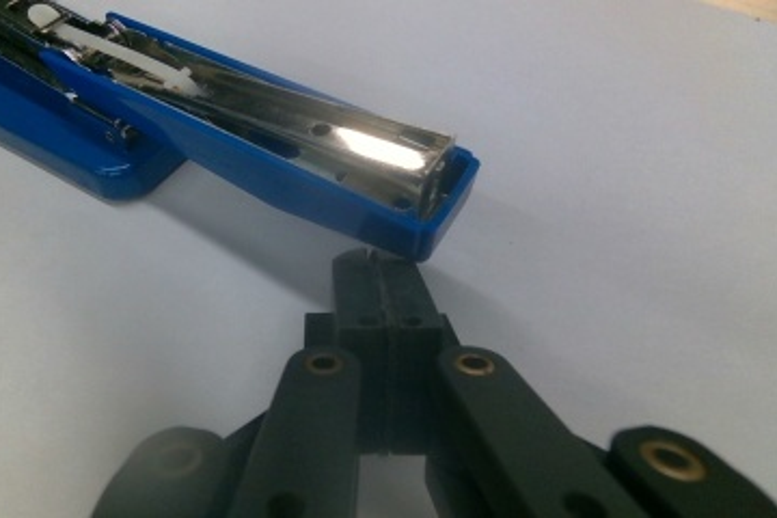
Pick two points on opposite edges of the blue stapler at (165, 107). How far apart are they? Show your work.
Real size ≈ 4.5 cm
Endpoints: (132, 198), (189, 44)
Size in the image = √((189 - 132)² + (198 - 44)²) = 164 px
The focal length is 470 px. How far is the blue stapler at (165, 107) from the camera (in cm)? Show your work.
Distance = focal length · real size / size in the image = 470 · 4.5 / 164 = 12.9 cm
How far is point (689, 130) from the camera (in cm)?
15.6
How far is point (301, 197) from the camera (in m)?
0.103
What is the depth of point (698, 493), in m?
0.048
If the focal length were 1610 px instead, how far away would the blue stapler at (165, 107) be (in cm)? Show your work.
Distance = focal length · real size / size in the image = 1610 · 4.5 / 164 = 44.2 cm
